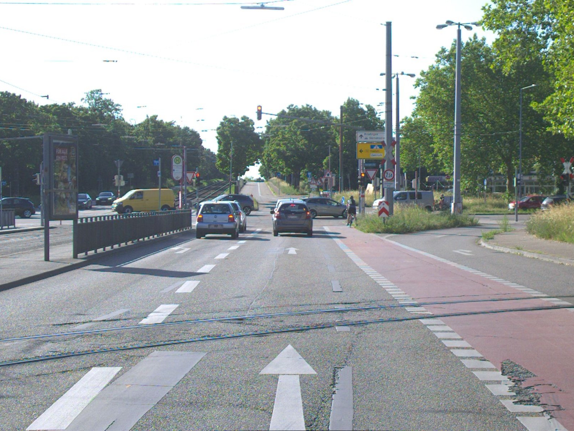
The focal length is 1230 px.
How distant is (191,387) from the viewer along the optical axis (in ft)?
31.7

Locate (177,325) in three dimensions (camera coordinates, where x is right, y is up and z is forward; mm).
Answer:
(-1281, -1267, 14342)

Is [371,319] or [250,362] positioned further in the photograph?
[371,319]

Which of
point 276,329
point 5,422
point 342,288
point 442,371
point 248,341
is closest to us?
point 5,422

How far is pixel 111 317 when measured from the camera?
1504 centimetres

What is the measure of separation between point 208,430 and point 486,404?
2153mm

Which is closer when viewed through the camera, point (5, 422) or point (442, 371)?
point (5, 422)

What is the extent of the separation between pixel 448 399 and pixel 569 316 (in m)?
6.54

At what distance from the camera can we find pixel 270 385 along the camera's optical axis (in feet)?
32.1

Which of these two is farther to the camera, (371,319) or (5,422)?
(371,319)

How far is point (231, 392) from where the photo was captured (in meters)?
9.68

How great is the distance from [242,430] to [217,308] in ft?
28.5

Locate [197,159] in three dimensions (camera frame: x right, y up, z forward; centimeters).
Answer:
(-441, 275, 6089)

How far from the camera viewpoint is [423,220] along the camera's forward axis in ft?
204

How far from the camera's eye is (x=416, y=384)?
9898mm

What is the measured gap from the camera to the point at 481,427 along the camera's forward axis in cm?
812

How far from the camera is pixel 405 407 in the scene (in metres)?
8.79

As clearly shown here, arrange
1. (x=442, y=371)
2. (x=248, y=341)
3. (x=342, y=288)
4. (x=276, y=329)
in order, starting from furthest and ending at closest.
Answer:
(x=342, y=288) > (x=276, y=329) > (x=248, y=341) > (x=442, y=371)

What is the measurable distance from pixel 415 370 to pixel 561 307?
634cm

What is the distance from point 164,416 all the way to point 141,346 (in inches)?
147

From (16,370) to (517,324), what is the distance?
6.36 meters

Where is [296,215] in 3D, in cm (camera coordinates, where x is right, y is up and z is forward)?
(39, 0, 5220)

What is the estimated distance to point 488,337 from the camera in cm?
1316
